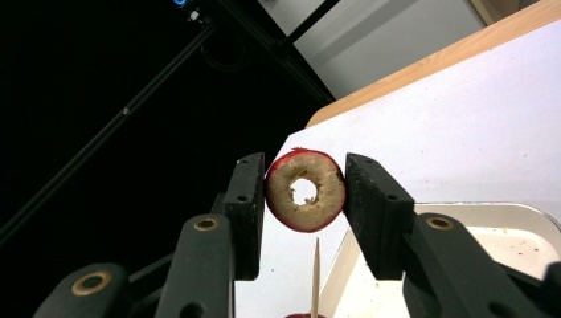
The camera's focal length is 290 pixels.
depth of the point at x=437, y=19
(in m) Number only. 1.264
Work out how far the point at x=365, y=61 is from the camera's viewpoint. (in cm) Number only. 154.1
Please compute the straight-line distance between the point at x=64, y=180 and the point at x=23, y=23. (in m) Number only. 0.537
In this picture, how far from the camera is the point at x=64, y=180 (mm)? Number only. 964
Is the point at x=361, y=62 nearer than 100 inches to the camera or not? Yes
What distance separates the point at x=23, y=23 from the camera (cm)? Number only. 94.8
